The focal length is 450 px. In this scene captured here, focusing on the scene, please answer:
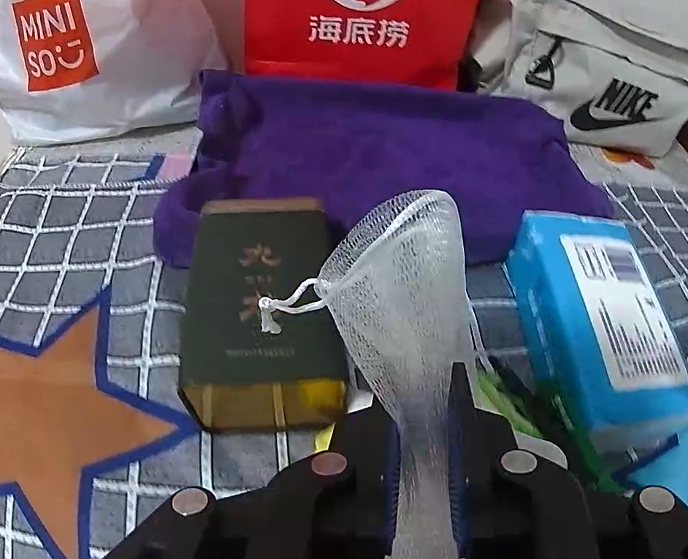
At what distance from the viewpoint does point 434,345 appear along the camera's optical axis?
0.110 metres

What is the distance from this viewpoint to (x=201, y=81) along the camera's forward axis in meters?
0.381

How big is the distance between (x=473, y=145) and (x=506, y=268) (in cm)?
16.5

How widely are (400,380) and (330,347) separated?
9.7 centimetres

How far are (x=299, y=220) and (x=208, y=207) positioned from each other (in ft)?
0.189

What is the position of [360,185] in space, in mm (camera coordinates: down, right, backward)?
(-78, 13, -367)

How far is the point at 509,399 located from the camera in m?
0.209

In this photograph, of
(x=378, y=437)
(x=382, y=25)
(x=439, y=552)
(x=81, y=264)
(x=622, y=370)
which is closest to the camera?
(x=378, y=437)

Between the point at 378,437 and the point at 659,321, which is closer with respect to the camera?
the point at 378,437

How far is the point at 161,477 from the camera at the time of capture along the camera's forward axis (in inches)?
8.36

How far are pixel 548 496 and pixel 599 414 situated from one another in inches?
6.48

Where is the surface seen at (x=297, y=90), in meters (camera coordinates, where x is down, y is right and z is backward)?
(-0.186, -0.051, -0.419)

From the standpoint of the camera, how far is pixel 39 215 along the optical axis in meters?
0.321

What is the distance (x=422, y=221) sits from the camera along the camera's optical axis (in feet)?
0.362

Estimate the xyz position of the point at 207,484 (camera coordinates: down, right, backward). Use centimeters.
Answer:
(10.7, -7.6, -21.3)

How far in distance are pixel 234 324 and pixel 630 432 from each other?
214 mm

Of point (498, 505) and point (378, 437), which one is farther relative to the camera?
point (378, 437)

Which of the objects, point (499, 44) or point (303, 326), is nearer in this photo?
point (303, 326)

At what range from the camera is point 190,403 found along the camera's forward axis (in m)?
0.204

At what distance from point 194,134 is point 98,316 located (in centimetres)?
21.4

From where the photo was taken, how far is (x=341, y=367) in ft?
0.656

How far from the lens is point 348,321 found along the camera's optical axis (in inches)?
4.29

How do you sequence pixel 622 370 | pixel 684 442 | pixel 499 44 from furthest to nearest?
1. pixel 499 44
2. pixel 684 442
3. pixel 622 370
